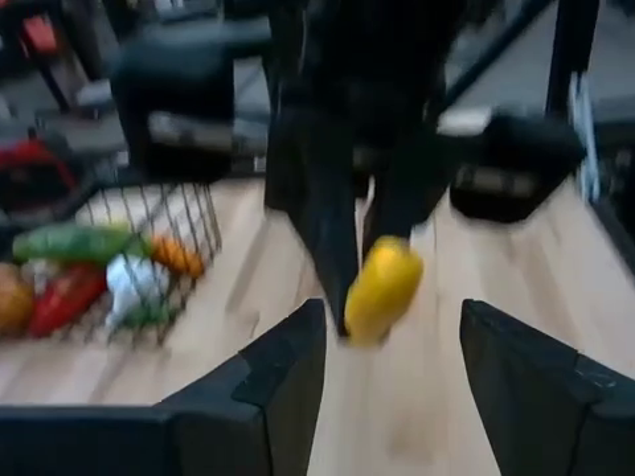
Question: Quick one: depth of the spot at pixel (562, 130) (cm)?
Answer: 17.1cm

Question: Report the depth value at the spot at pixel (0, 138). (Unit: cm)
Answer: 272.8cm

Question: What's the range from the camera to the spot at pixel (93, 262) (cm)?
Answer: 49.0cm

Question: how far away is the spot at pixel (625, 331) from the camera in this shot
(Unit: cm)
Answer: 33.6cm

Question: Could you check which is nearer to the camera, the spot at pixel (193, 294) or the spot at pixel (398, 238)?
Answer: the spot at pixel (398, 238)

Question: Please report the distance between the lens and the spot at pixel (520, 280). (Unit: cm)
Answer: 40.5cm

